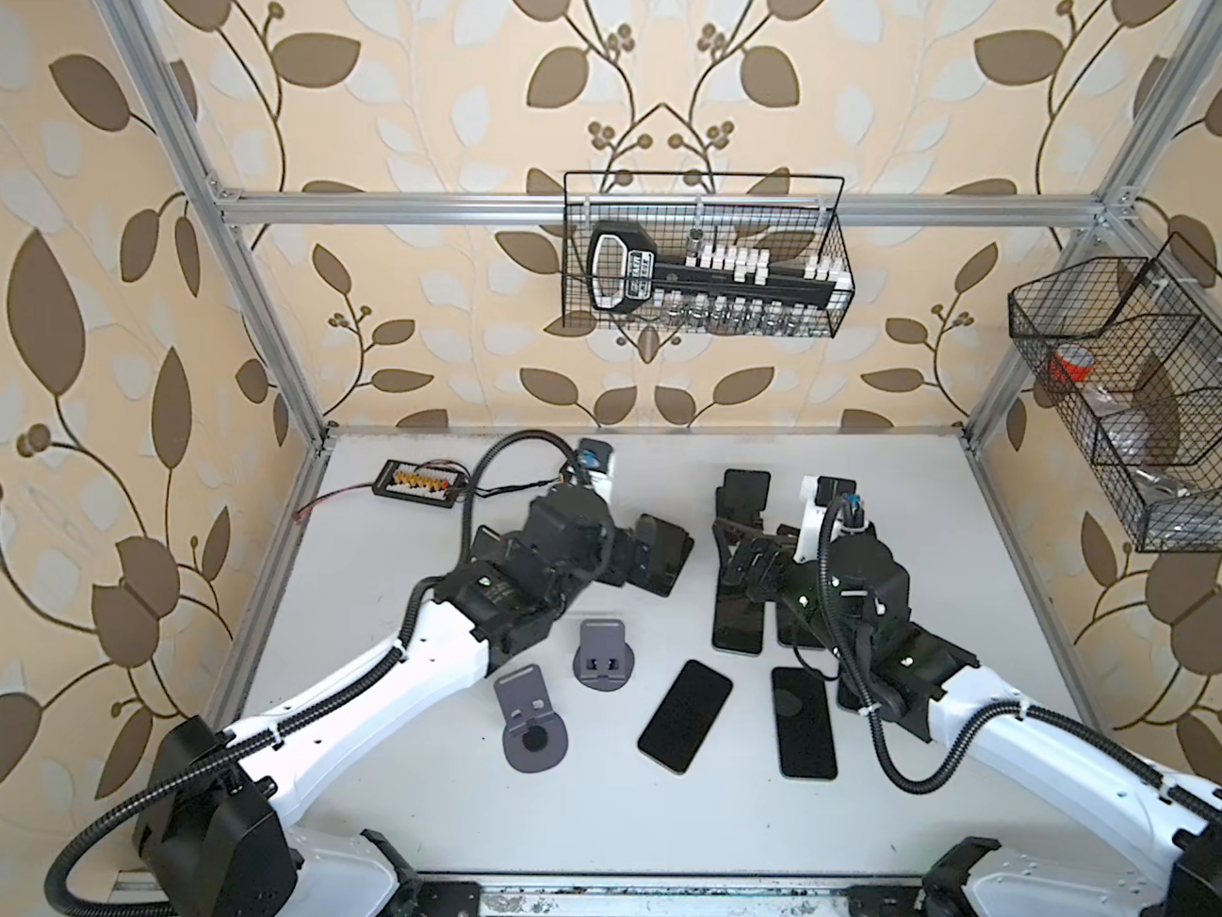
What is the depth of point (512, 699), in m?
0.815
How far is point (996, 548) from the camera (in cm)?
107.6
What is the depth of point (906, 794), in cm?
54.4
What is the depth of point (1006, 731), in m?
0.518
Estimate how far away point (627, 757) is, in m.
0.871
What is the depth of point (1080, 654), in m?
1.006
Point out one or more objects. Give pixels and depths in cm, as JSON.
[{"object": "grey round stand", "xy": [603, 661], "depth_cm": 90.0}, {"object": "dark round stand", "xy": [535, 737], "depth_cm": 87.7}, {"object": "black rear phone stand", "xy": [741, 499], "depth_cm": 104.3}, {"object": "red cap bottle in basket", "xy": [1077, 363], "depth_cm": 89.6}, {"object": "black red cable", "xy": [362, 485], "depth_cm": 114.4}]
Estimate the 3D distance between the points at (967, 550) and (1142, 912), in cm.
65.1
